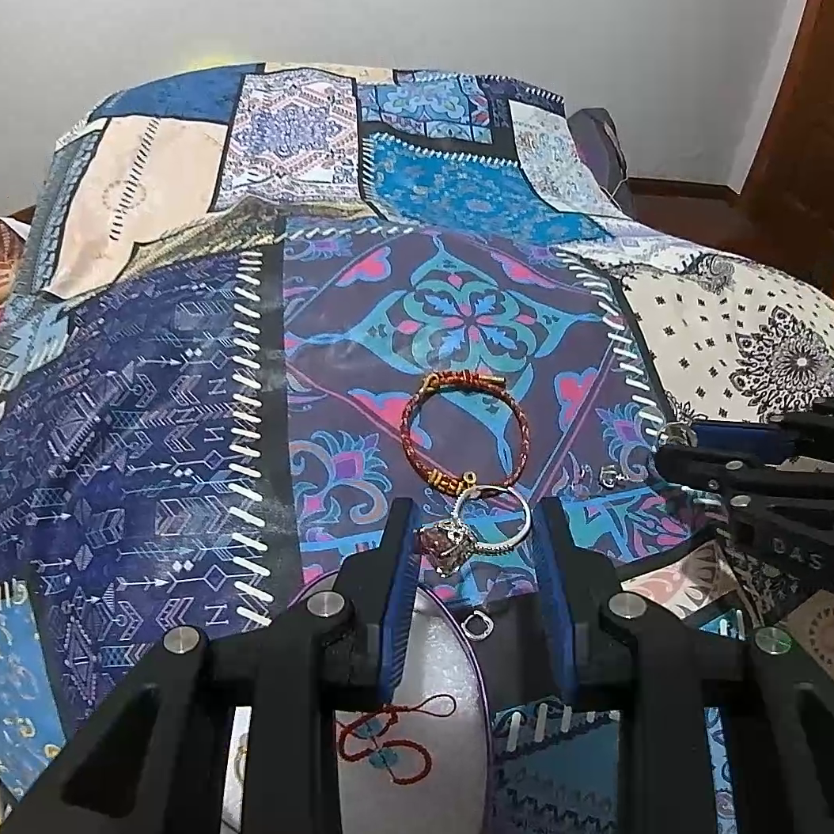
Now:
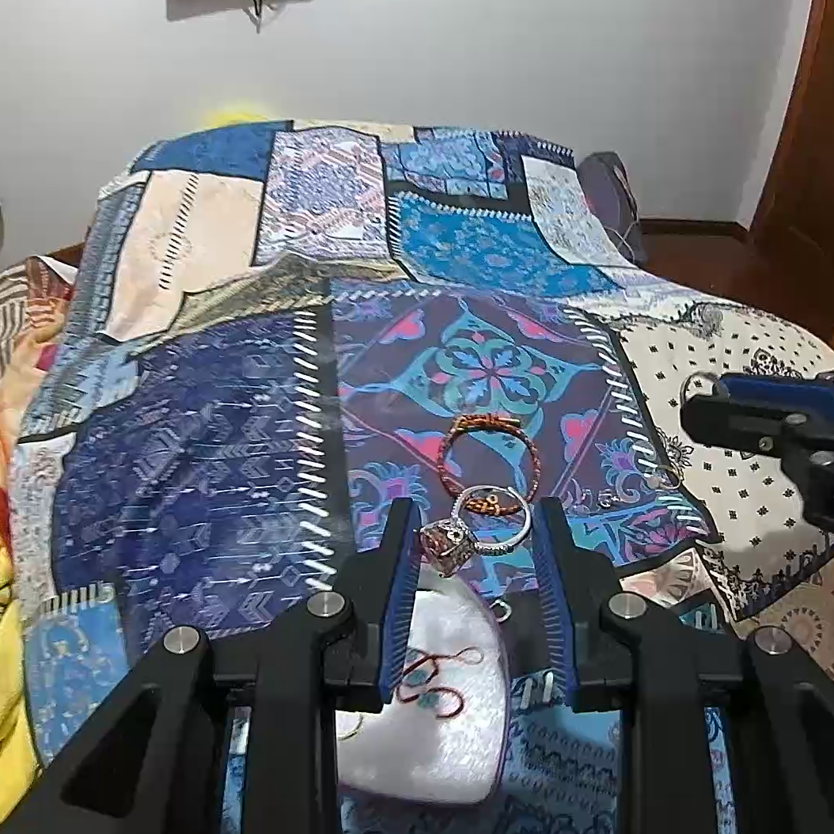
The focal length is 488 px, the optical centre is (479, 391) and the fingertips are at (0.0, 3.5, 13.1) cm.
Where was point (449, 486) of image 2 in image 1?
[416, 461]
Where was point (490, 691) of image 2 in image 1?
[466, 743]
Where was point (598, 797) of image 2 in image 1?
out of view
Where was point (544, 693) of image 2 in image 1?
[536, 731]
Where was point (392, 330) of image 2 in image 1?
[351, 270]
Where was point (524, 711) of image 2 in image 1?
[511, 755]
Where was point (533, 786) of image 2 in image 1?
out of view
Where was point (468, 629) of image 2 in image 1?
[435, 669]
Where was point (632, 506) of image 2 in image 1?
[640, 486]
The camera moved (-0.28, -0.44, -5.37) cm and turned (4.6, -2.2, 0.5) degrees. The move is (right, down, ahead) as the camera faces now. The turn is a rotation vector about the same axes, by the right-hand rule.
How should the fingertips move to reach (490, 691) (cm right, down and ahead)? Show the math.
In image 1: (466, 743)
Lens distortion: too large to triangulate
Estimated depth ≈ 14.5 cm
Right of the camera ≈ 0.4 cm
Down from the camera ≈ 10.4 cm
Offset = (right, down, depth) − fingertips = (0.4, 10.4, 14.5) − (0.0, 3.5, 13.1) = (0.4, 6.9, 1.4) cm
Is that point where the fingertips would close? no
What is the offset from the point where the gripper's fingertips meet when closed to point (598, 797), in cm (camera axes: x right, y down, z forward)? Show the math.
In image 1: out of view, so can't triangulate
Estimated depth ≈ 13.6 cm
Right of the camera ≈ 4.6 cm
Down from the camera ≈ 15.9 cm
Offset = (right, down, depth) − fingertips = (4.6, 15.9, 13.6) − (0.0, 3.5, 13.1) = (4.6, 12.4, 0.5) cm
Is that point where the fingertips would close? no
